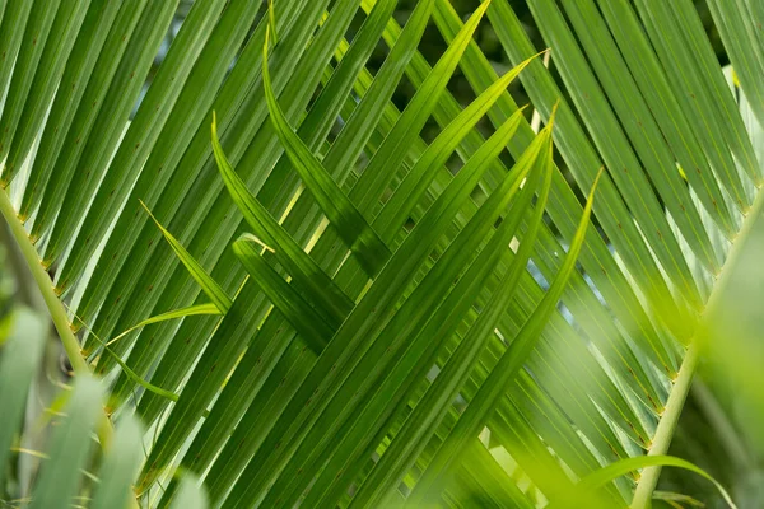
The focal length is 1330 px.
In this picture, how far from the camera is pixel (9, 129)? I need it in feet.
approx. 6.6 ft
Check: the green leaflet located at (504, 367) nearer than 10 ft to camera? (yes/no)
yes
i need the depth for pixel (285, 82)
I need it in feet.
approx. 6.4 ft
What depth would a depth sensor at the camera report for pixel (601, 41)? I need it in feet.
approx. 7.0 ft
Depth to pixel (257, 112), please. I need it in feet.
approx. 6.4 ft
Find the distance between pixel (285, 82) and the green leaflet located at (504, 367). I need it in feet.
approx. 1.9 ft
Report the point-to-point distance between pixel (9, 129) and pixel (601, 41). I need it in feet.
approx. 3.1 ft
